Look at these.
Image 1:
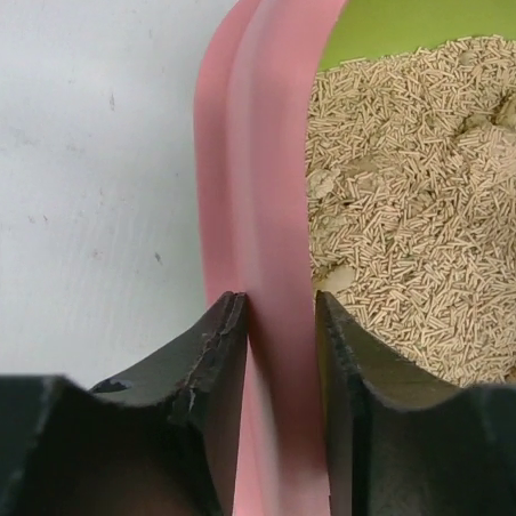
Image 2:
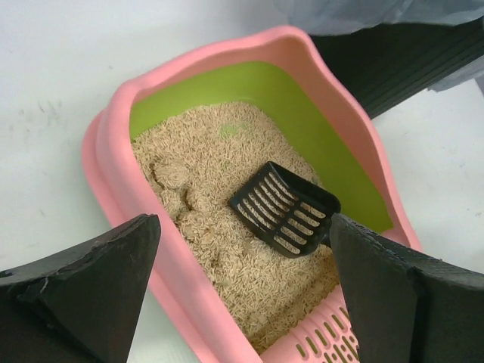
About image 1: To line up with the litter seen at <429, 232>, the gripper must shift right.
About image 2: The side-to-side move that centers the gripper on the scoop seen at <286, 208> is 5.5 centimeters to the right.
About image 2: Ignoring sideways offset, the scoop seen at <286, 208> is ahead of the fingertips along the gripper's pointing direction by 14.3 centimeters.
